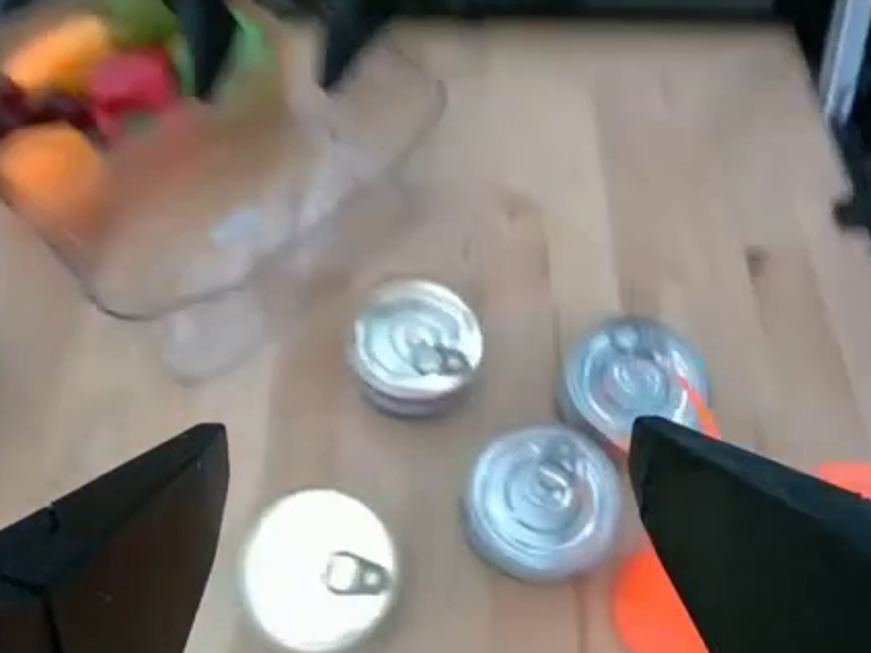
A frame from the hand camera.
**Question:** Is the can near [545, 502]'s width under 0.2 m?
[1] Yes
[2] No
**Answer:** [1]

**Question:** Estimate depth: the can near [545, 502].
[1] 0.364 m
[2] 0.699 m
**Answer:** [1]

